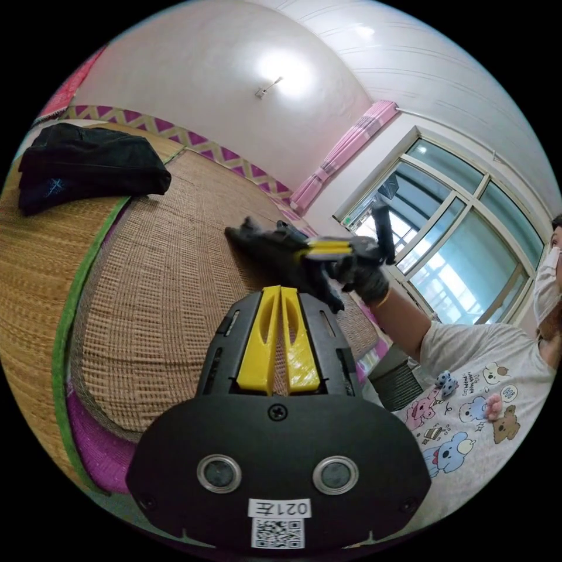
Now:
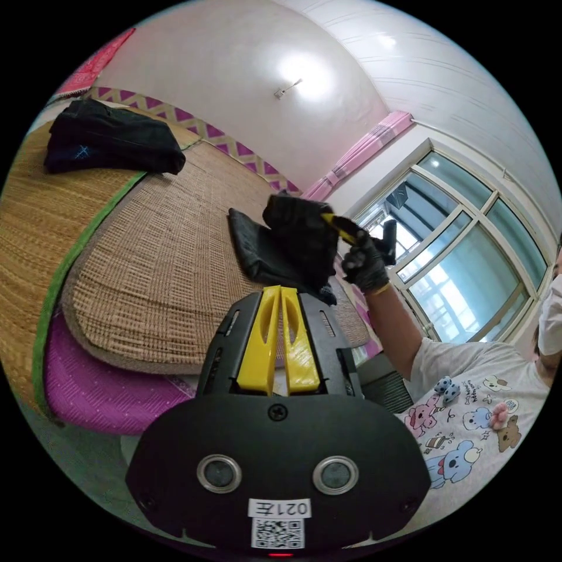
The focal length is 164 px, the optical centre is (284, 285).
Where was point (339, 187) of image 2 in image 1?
[329, 183]
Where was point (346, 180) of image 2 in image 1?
[335, 175]
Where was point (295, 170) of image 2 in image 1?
[283, 170]
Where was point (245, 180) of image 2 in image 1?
[235, 186]
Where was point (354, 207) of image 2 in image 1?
[347, 202]
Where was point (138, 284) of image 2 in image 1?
[149, 347]
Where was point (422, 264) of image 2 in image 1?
[420, 254]
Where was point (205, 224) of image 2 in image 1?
[203, 250]
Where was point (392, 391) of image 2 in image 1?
[402, 384]
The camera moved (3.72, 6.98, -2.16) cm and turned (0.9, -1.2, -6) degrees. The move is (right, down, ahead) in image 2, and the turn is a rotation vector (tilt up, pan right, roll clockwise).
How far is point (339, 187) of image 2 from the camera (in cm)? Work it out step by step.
In image 1: (329, 183)
Lens distortion: too large to triangulate
Estimated depth ≈ 195.4 cm
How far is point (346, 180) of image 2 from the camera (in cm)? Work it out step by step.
In image 1: (335, 175)
Lens distortion: too large to triangulate
Estimated depth ≈ 189.3 cm
